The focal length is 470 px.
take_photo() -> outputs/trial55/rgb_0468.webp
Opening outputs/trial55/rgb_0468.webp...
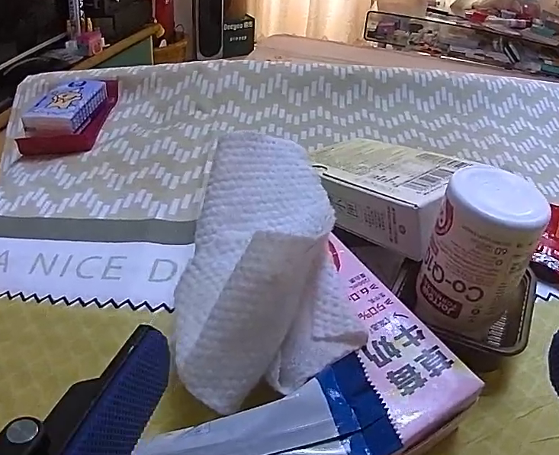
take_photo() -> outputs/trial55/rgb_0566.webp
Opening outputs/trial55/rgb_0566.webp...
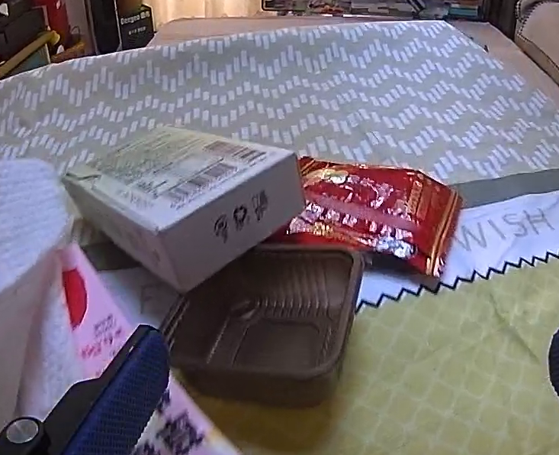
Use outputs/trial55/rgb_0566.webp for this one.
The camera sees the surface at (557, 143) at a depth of 313 millimeters.
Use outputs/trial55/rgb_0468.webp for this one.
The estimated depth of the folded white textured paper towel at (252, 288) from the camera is 171 millimeters.
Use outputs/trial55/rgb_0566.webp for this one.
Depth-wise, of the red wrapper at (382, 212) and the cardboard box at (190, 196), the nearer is the cardboard box.
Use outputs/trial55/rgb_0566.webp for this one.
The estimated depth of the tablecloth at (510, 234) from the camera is 239 millimeters.
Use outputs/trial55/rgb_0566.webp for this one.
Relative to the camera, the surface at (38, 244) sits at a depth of 160 millimeters.
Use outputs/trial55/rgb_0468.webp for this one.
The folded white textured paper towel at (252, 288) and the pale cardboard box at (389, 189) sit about 105 millimeters from each other.
